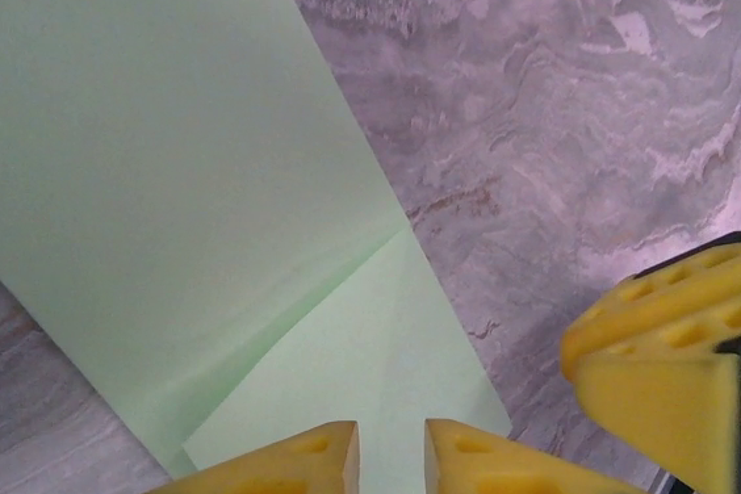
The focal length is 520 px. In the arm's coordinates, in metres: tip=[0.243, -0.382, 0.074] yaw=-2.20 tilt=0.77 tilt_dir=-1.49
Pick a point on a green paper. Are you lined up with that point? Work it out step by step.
Green paper: at (380, 358)
Spot straight below the gripper: (263, 388)
Error right in the image ≈ 0.039 m
Error up in the image ≈ 0.004 m
Image right, in the arm's axes = (cos(yaw), sin(yaw)) = (cos(-2.20), sin(-2.20)) = (-0.589, -0.808)
Image up, in the arm's axes = (-sin(yaw), cos(yaw)) = (0.808, -0.589)
Move = error right × image right + error up × image up = 0.039 × (-0.589, -0.808) + 0.004 × (0.808, -0.589) = (-0.020, -0.034) m
Goal = tip + move = (0.243, -0.382) + (-0.020, -0.034) = (0.223, -0.416) m
Length of the move = √((-0.020)² + (-0.034)²) = 0.039 m
Lined up (within 0.02 m)? 0.039 ≥ 0.02, so no
